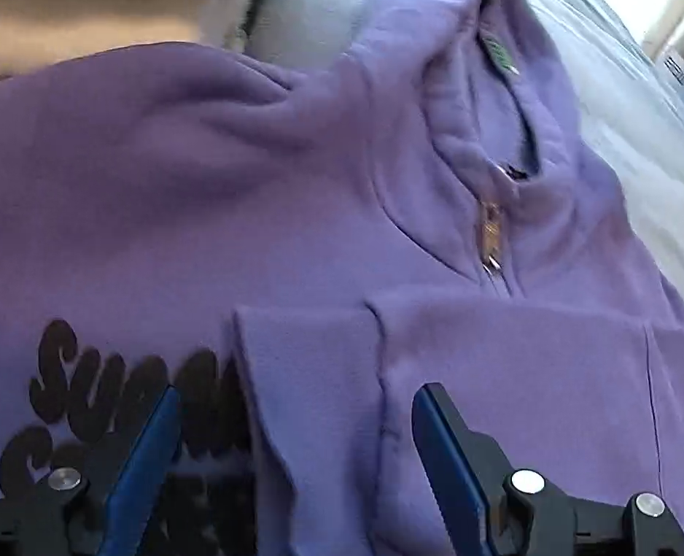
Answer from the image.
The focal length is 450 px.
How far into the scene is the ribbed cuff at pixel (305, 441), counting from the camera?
Roughly 12.9 centimeters.

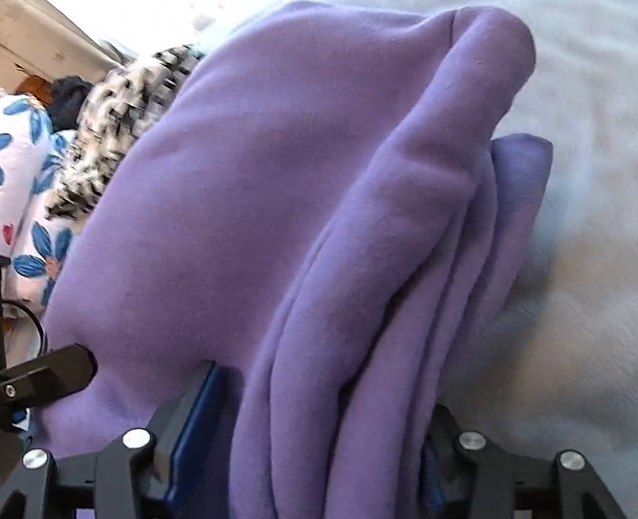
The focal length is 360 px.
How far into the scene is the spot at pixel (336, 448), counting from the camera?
Roughly 7.7 centimeters.

